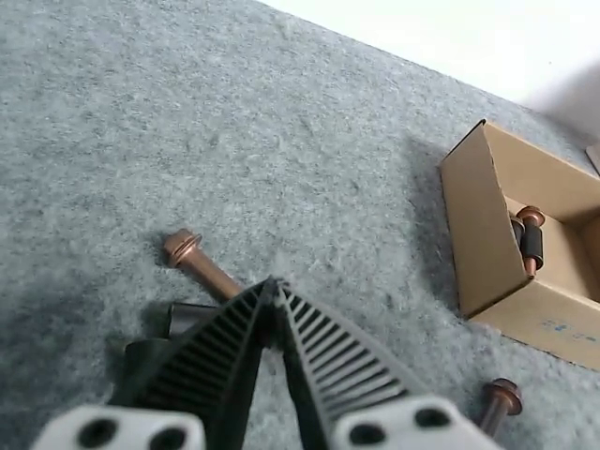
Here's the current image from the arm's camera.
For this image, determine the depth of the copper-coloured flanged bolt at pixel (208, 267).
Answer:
190mm
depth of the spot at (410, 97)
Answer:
401mm
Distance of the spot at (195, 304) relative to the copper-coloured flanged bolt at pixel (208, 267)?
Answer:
20mm
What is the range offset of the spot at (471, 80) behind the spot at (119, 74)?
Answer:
231mm
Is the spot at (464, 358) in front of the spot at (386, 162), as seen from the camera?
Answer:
yep
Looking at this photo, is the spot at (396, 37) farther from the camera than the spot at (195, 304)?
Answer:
yep
